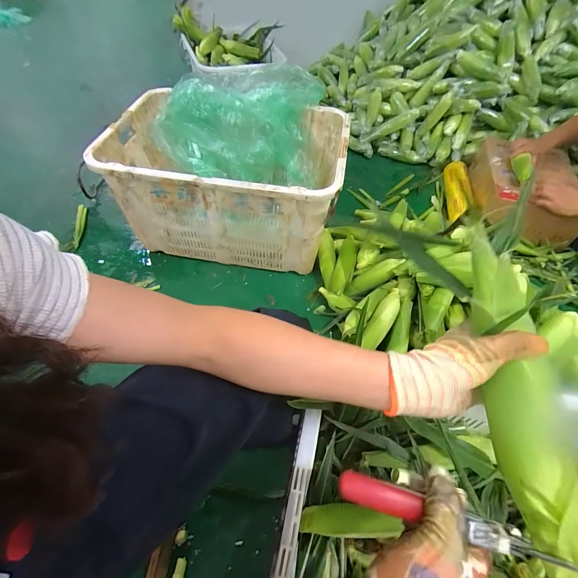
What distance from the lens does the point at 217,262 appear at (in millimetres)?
1084

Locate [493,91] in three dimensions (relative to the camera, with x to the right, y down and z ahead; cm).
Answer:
(88.6, -85.8, 137.4)

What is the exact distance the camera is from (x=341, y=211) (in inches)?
50.16

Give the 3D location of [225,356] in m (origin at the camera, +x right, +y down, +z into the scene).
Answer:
(-0.062, 0.067, 0.313)

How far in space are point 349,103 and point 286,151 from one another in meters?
0.870

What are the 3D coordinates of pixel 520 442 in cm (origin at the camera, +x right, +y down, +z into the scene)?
(20.5, 13.6, 28.0)

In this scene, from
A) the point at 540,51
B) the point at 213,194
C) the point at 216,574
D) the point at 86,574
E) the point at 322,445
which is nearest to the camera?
the point at 86,574

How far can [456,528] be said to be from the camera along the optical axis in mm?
236

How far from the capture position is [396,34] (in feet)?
5.359

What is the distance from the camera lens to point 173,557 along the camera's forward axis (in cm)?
62.0

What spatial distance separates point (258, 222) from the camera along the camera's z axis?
885 millimetres

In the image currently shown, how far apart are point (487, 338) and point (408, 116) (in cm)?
145.8

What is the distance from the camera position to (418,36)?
1513mm

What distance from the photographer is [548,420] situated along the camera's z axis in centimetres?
26.9

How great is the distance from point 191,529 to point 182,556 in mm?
43

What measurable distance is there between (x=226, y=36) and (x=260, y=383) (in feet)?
6.265

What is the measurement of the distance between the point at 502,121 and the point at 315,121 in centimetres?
99.1

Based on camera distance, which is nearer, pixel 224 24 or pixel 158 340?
pixel 158 340

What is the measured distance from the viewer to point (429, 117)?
1436mm

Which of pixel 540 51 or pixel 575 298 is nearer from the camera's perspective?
pixel 575 298

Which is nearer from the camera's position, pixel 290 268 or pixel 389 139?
pixel 290 268

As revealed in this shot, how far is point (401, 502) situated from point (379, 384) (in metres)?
0.093

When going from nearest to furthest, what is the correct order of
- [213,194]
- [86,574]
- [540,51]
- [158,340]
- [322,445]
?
[158,340]
[86,574]
[322,445]
[213,194]
[540,51]
